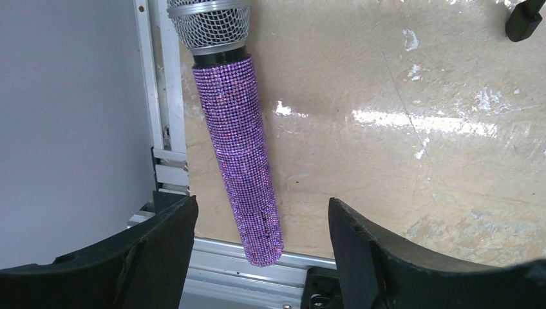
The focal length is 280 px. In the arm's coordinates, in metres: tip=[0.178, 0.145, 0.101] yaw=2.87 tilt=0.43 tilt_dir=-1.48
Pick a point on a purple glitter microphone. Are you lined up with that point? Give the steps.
Purple glitter microphone: pixel (211, 22)
Spot straight below the gripper: (285, 139)
Error right in the picture ≈ -0.037 m
Error up in the picture ≈ 0.087 m
Picture right, in the arm's axes = (cos(yaw), sin(yaw)) = (cos(2.87), sin(2.87)) = (-0.963, 0.268)
Picture up, in the arm's axes = (-sin(yaw), cos(yaw)) = (-0.268, -0.963)
Move = error right * picture right + error up * picture up = -0.037 * (-0.963, 0.268) + 0.087 * (-0.268, -0.963) = (0.012, -0.094) m
Goal = tip + move = (0.178, 0.145) + (0.012, -0.094) = (0.190, 0.051) m
Length of the move = sqrt(0.012^2 + (-0.094)^2) = 0.095 m
Lined up (within 0.02 m)? 0.095 >= 0.02, so no
